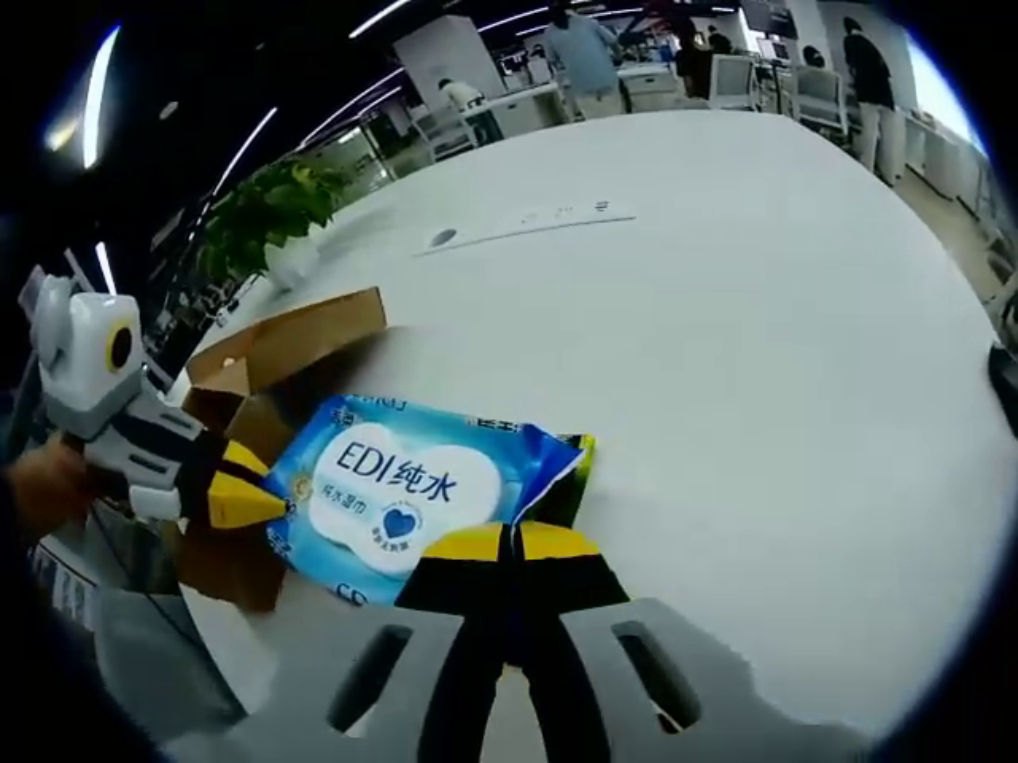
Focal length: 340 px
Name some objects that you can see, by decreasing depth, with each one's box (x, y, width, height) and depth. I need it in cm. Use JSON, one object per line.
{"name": "white office chair", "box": [412, 105, 65, 59], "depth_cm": 255.1}
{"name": "green potted plant", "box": [200, 157, 147, 131], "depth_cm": 48.6}

